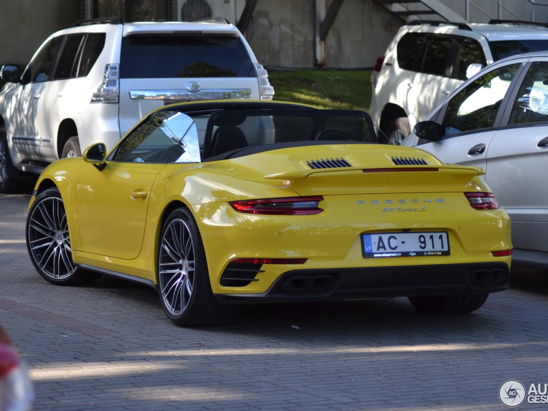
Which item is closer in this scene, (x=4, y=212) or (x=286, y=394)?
(x=286, y=394)

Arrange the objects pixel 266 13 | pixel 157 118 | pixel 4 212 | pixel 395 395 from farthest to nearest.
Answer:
1. pixel 266 13
2. pixel 4 212
3. pixel 157 118
4. pixel 395 395

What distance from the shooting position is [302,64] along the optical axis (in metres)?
46.8

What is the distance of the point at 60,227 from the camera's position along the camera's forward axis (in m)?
14.8

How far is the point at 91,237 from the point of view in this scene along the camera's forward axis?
44.9ft

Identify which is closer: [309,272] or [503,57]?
[309,272]

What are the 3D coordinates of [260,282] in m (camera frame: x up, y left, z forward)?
(-0.43, 0.07, 10.65)

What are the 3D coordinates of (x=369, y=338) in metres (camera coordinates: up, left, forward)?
(-0.78, -0.56, 11.28)

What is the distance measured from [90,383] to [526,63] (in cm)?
646

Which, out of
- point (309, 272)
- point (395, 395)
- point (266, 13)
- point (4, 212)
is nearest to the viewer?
point (395, 395)

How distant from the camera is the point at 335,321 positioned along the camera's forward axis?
12.3 metres

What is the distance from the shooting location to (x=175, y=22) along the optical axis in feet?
70.5

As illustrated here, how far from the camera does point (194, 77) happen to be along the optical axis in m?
20.9

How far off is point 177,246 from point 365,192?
1.40 metres

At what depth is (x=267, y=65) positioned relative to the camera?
1797 inches

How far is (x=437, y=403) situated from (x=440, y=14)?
1561 inches

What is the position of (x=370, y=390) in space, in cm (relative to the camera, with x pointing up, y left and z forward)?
(-87, -45, 898)

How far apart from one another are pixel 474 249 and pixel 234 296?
147cm

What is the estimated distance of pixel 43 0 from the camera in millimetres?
40374

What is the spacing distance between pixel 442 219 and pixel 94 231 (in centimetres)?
339

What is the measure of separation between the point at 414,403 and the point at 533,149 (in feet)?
17.9

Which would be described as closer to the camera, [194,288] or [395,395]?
[395,395]

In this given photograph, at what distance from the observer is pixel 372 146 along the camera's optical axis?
477 inches
